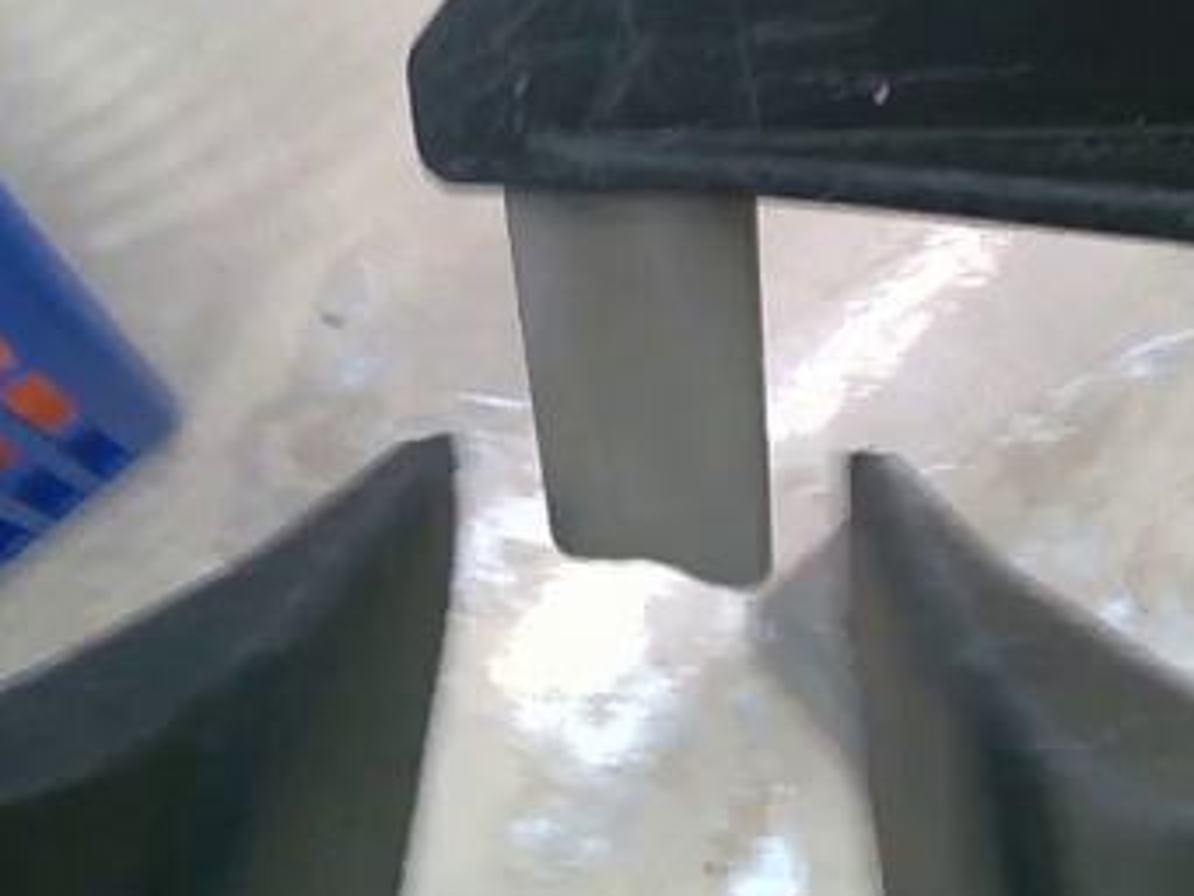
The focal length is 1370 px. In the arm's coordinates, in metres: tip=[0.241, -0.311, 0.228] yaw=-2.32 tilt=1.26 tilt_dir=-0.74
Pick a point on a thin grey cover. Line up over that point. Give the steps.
Thin grey cover: pixel (642, 369)
Going straight down, the gripper lands at: (647, 481)
Error right in the image: about 0.000 m
Error up in the image: about 0.003 m
Image right, in the arm's axes = (cos(yaw), sin(yaw)) = (cos(-2.32), sin(-2.32)) = (-0.681, -0.732)
Image up, in the arm's axes = (-sin(yaw), cos(yaw)) = (0.732, -0.681)
Move = error right * image right + error up * image up = 0.000 * (-0.681, -0.732) + 0.003 * (0.732, -0.681) = (0.002, -0.002) m
Goal = tip + move = (0.241, -0.311) + (0.002, -0.002) = (0.243, -0.313) m
Distance to move = sqrt(0.002^2 + (-0.002)^2) = 0.003 m
Lined up before moving (within 0.02 m)? 0.003 < 0.02, so yes
